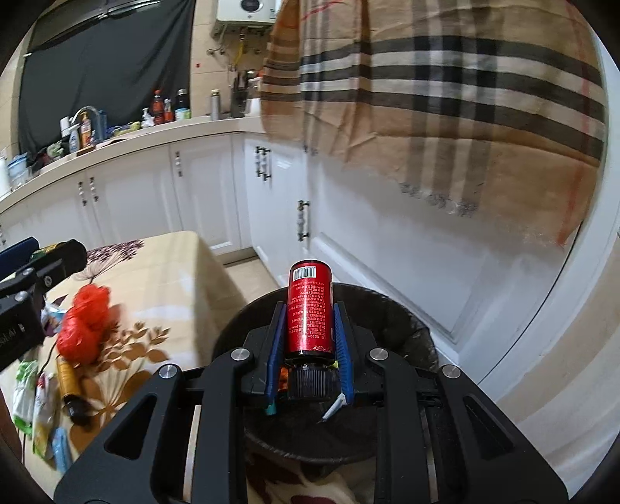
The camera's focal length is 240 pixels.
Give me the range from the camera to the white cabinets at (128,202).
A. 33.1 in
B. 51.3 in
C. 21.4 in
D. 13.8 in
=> A
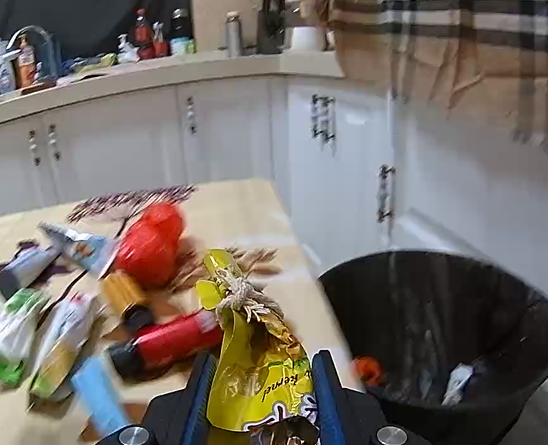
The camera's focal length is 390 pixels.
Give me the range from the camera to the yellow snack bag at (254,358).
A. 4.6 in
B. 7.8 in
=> A
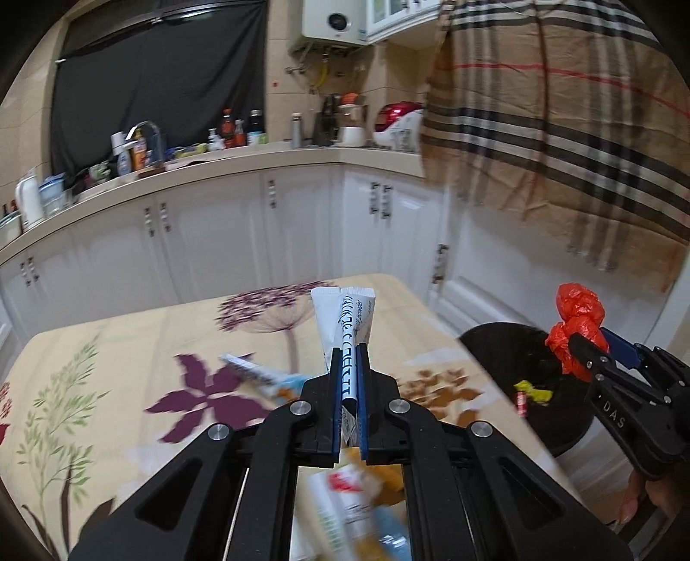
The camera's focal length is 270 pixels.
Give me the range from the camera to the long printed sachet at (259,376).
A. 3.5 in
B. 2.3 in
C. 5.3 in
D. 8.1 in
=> D
